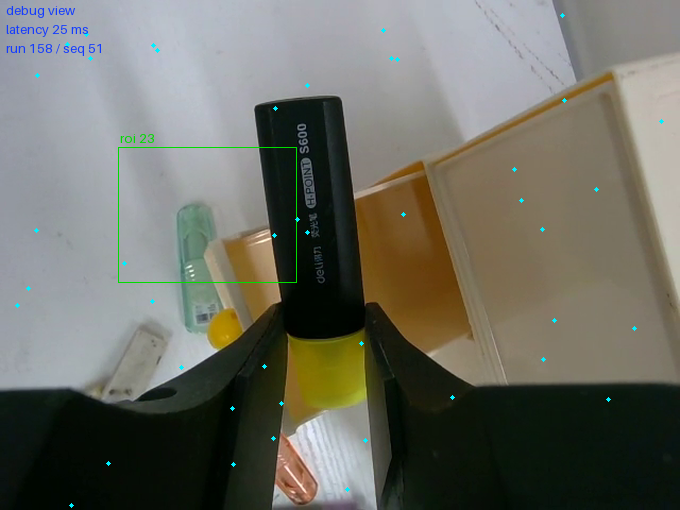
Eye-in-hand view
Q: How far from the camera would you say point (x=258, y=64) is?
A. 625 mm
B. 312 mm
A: B.
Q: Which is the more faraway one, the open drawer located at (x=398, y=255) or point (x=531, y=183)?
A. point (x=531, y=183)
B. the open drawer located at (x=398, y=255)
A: B.
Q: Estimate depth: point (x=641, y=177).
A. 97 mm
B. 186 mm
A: A.
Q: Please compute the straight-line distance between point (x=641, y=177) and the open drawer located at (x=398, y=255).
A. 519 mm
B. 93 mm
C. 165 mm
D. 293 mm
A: B.
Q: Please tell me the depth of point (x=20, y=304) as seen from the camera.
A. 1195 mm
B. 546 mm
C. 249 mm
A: C.
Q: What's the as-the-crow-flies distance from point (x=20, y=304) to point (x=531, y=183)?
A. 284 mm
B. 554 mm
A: A.
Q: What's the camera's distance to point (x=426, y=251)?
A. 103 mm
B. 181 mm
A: B.
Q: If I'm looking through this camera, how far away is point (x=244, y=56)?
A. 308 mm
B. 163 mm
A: A.
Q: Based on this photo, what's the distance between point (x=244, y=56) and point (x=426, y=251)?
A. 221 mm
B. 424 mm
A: A.
